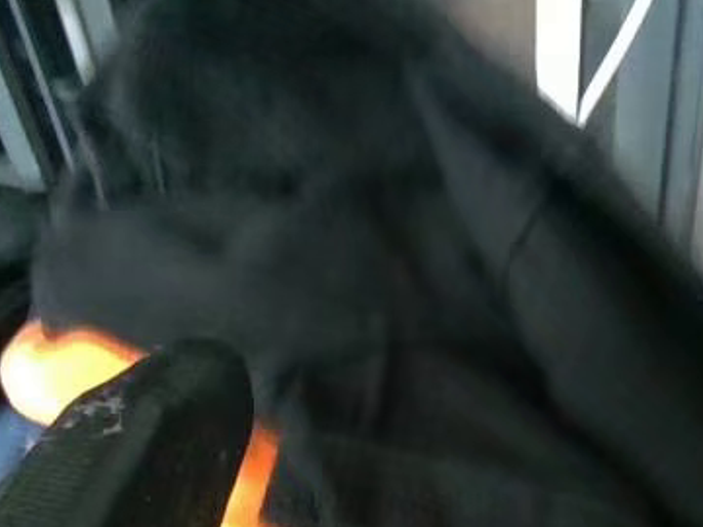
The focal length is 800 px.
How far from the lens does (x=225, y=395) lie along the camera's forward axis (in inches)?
3.69

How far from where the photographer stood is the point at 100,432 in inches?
2.88

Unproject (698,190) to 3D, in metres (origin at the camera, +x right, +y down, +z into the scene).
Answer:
(0.348, -0.075, 0.761)

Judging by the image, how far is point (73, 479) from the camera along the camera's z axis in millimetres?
67

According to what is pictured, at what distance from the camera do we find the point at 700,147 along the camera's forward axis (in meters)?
0.711

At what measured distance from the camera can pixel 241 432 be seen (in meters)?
0.101

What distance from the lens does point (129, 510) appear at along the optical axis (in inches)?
2.68

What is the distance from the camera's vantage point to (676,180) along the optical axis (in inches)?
28.72

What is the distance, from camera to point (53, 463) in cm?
6.9

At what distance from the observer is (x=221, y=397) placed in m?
0.093
